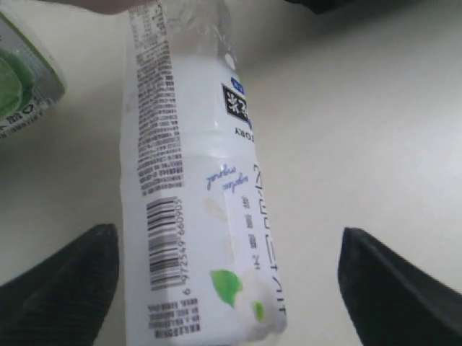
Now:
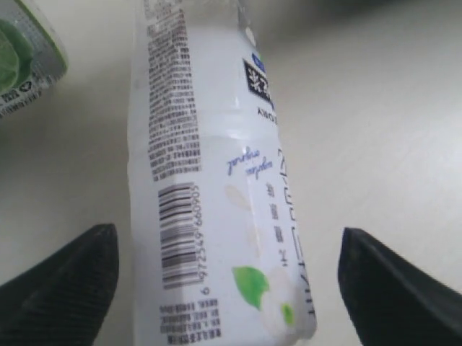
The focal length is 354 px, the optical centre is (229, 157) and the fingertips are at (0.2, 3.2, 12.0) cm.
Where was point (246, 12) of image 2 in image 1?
[226, 39]
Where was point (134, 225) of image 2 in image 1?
[126, 235]
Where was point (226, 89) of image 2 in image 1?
[206, 112]
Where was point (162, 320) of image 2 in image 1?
[150, 317]
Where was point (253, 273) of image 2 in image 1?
[228, 276]
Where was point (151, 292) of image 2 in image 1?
[141, 293]
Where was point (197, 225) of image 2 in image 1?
[180, 235]
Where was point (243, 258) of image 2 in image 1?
[219, 262]
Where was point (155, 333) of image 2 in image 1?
[144, 328]
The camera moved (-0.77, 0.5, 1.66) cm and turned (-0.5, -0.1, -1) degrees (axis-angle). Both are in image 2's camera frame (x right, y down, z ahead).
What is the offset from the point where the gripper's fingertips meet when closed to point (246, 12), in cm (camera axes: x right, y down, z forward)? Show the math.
Match in image 1: (226, 39)
Lens distortion: small
Corrected for the turn = (226, 39) rotated by (0.5, 0.1, 1) degrees = (229, 36)
Disparity in y = 36 - 12 = 24 px
Pixels from centre = 36 - 157 = -121 px
Depth = (focal length × move down - pixels from centre × move ahead) / disparity = (354 × 0.5 - (-121) × 1.66) / 24 = (177 - (-200.86)) / 24 = 377.86 / 24 = 15.7 cm
Right of the camera = (x - centre x) × depth / focal length = (246 - 229) × 15.7 / 354 = 0.8 cm
Down from the camera = (y - centre y) × depth / focal length = (12 - 157) × 15.7 / 354 = -6.4 cm
Offset = (right, down, depth) - fingertips = (0.8, -6.4, 15.7) - (0.2, 3.2, 12.0) = (0.6, -9.6, 3.7) cm
Between the fingers? no
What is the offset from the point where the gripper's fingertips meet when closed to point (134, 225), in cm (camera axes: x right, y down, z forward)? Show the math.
Match in image 1: (126, 235)
Lens distortion: small
Corrected for the turn = (126, 235) rotated by (0.5, 0.1, 1) degrees = (126, 230)
Disparity in x = 126 - 134 = -8 px, too small to triangulate
Depth ≈ 12.0 cm
Right of the camera = (x - centre x) × depth / focal length = (134 - 229) × 12.0 / 354 = -3.2 cm
Down from the camera = (y - centre y) × depth / focal length = (225 - 157) × 12.0 / 354 = 2.3 cm
Offset = (right, down, depth) - fingertips = (-3.2, 2.3, 12.0) - (0.2, 3.2, 12.0) = (-3.4, -0.9, 0.0) cm
Between the fingers? maybe
